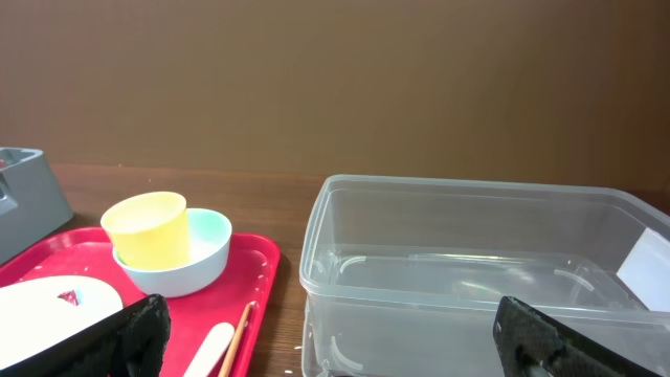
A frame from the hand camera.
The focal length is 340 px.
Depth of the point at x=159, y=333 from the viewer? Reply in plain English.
From where the picture was taken, the point at x=159, y=333 is about 90 mm away.
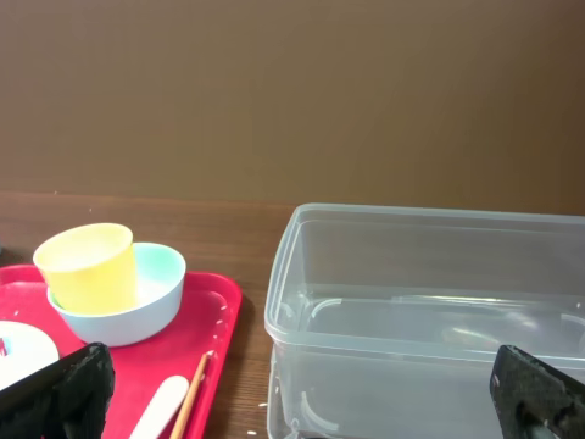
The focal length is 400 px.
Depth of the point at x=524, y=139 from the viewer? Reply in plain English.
From where the picture was taken, the point at x=524, y=139 is about 547 mm away.
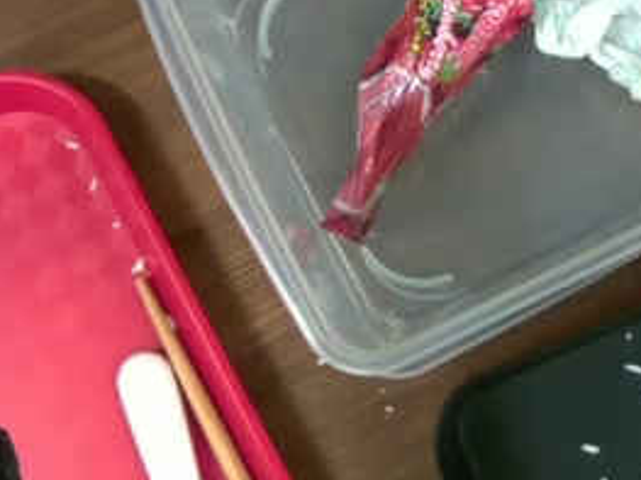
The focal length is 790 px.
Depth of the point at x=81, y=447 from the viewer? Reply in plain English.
From where the picture was taken, the point at x=81, y=447 is about 330 mm away.
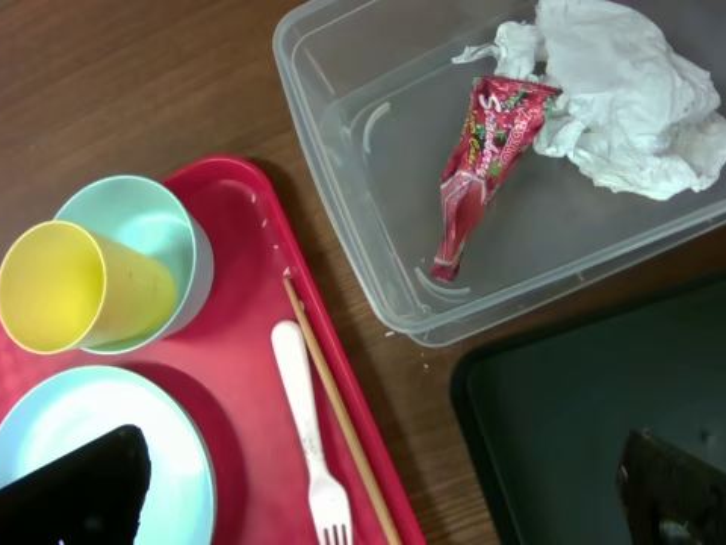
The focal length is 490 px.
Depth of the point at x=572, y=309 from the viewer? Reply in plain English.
From where the picture was taken, the point at x=572, y=309 is about 304 mm away.
